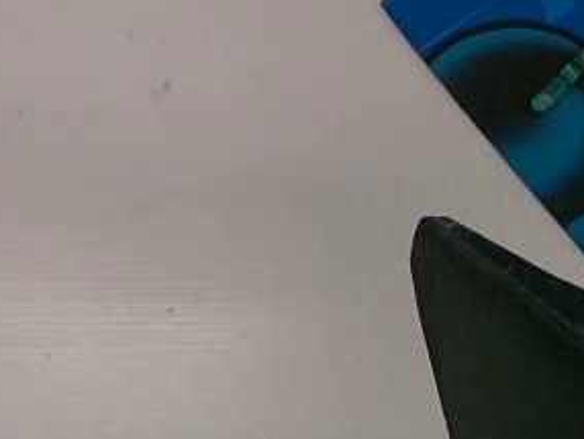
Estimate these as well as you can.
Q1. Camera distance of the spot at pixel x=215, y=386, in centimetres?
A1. 46.4 centimetres.

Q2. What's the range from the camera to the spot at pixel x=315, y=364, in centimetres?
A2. 47.7 centimetres.

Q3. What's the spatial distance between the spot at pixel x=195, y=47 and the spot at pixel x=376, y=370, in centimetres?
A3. 23.3 centimetres.

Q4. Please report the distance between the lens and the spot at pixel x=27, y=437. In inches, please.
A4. 17.3 inches.

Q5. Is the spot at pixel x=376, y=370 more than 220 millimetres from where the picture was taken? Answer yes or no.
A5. Yes.

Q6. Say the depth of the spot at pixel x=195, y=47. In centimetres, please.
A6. 51.9 centimetres.

